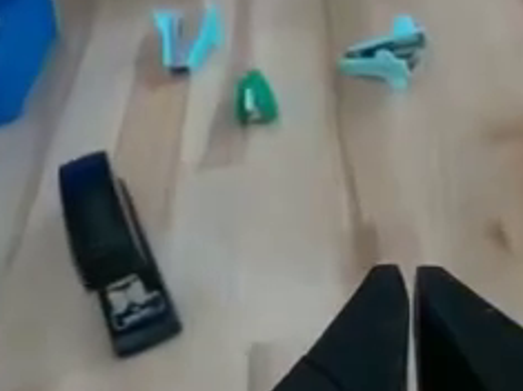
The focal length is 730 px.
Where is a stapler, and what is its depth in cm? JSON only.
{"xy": [114, 256], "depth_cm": 31.3}
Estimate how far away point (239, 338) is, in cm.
33.7
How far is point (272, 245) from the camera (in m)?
0.38
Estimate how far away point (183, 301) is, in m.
0.36
